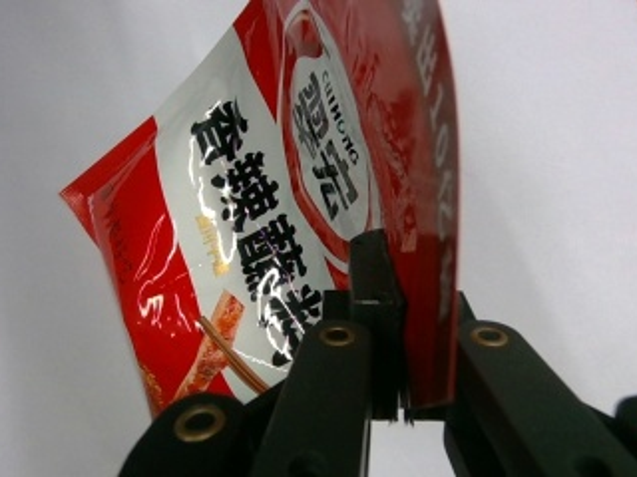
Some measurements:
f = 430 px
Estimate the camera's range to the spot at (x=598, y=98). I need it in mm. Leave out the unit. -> 301
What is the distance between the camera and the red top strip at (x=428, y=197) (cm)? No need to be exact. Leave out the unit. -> 7
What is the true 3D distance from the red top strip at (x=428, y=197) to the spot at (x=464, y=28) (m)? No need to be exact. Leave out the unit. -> 0.29
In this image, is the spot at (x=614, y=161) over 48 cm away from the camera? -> Nope.
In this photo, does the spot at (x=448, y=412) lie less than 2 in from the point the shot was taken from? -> Nope.
